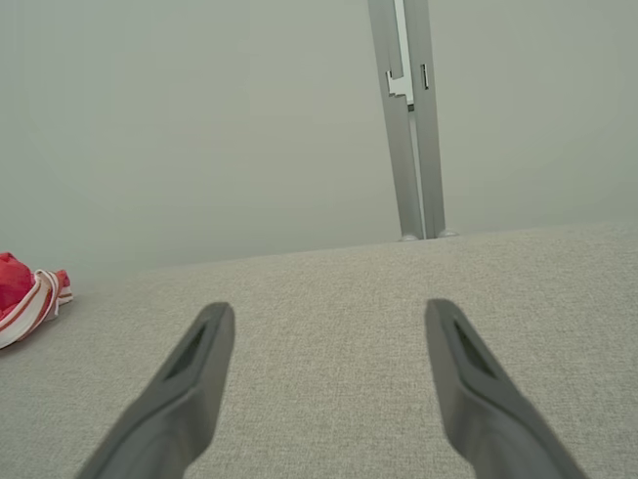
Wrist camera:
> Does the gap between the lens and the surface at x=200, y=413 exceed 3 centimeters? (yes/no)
Yes.
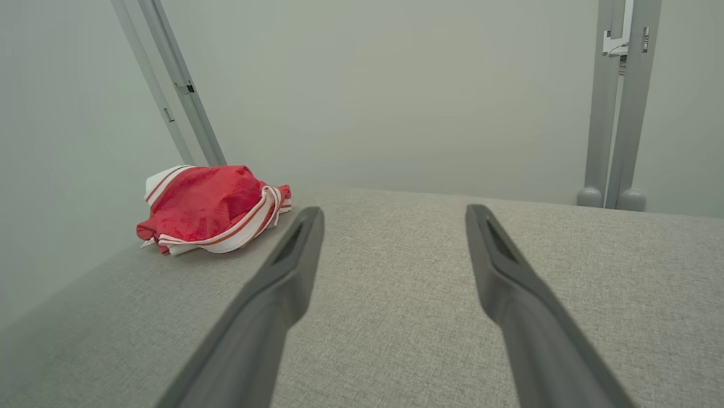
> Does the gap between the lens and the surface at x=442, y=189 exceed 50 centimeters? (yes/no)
Yes.
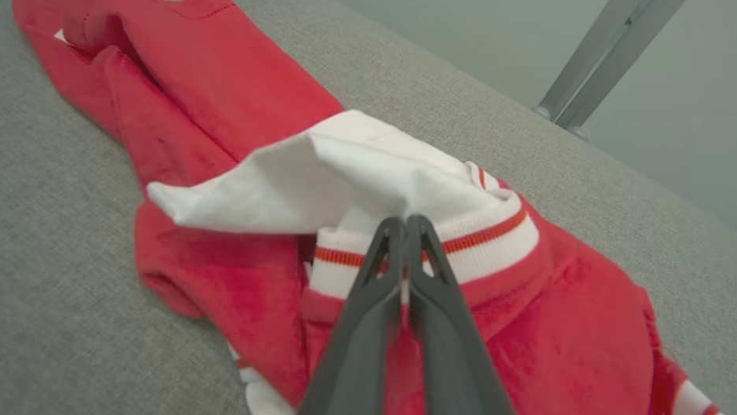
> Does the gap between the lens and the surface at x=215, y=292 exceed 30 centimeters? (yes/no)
No.
